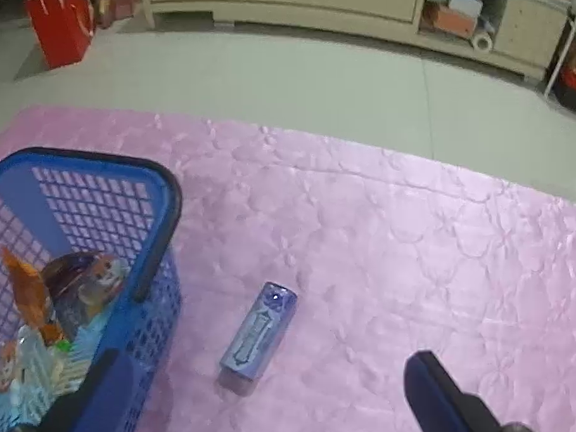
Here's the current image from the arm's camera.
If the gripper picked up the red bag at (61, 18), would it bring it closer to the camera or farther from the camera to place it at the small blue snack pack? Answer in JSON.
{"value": "closer"}
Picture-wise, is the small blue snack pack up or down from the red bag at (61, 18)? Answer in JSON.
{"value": "down"}
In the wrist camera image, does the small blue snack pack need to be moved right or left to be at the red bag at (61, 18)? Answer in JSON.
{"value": "left"}
